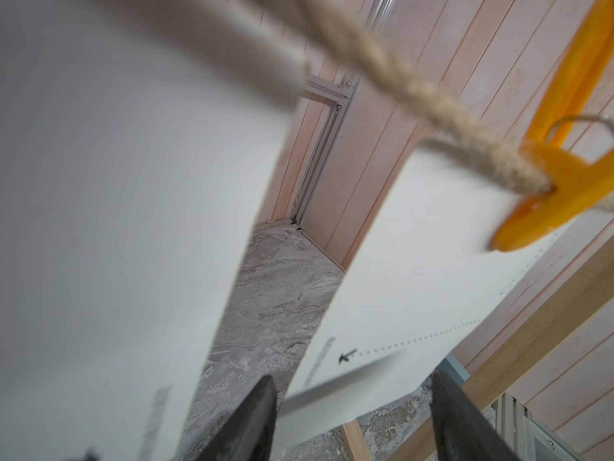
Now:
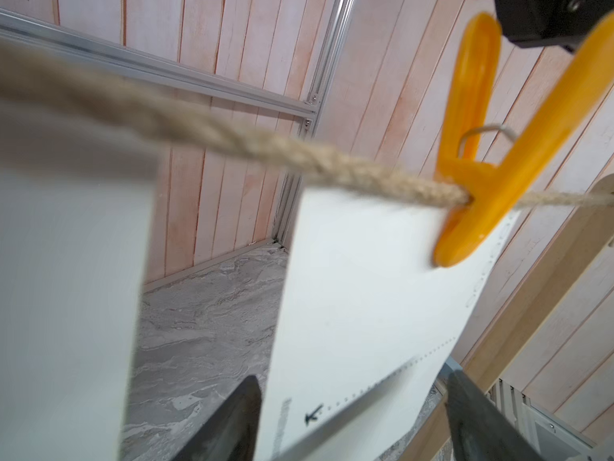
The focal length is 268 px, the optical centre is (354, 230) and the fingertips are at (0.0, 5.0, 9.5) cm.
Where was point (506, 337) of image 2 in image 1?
[527, 346]
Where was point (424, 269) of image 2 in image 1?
[480, 250]
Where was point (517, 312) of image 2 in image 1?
[542, 322]
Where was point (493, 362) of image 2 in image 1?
[510, 368]
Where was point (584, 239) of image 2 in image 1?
out of view
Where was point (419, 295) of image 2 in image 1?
[467, 274]
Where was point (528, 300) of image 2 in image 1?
[556, 312]
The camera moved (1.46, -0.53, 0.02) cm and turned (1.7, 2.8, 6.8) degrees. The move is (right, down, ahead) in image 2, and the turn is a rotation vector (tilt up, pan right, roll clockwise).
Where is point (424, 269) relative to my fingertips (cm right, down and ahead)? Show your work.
Match in image 1: (480, 250)
Lens distortion: small
Without the rotation = (480, 250) rotated by (-1.7, -2.8, -6.8) degrees = (466, 243)
Parallax in x = 466 − 424 = 42 px
Pixels from centre = 466 − 354 = 112 px
Depth = (focal length × move right − pixels from centre × move ahead) / parallax = (268 × 1.46 − 112 × 0.02) / 42 = (391.28 − 2.24) / 42 = 389.04 / 42 = 9.3 cm
Right of the camera = (x − centre x) × depth / focal length = (424 − 354) × 9.3 / 268 = 2.4 cm
Down from the camera = (y − centre y) × depth / focal length = (269 − 230) × 9.3 / 268 = 1.4 cm
From the fingertips = (right, down, depth) − fingertips = (2.4, 1.4, 9.3) − (0.0, 5.0, 9.5) = (2.4, -3.6, -0.2) cm
Is that point where the fingertips would close? no
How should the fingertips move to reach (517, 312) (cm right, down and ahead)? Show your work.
Match in image 1: (542, 322)
Lens distortion: small
Without the rotation = (542, 322) rotated by (-1.7, -2.8, -6.8) degrees = (534, 306)
Parallax in x = 534 − 517 = 17 px
Pixels from centre = 534 − 354 = 180 px
Depth = (focal length × move right − pixels from centre × move ahead) / parallax = (268 × 1.46 − 180 × 0.02) / 17 = (391.28 − 3.6) / 17 = 387.68 / 17 = 22.8 cm
Right of the camera ≈ 13.9 cm
Down from the camera ≈ 6.5 cm
From the fingertips = (right, down, depth) − fingertips = (13.9, 6.5, 22.8) − (0.0, 5.0, 9.5) = (13.9, 1.5, 13.3) cm
Is that point where the fingertips would close? no
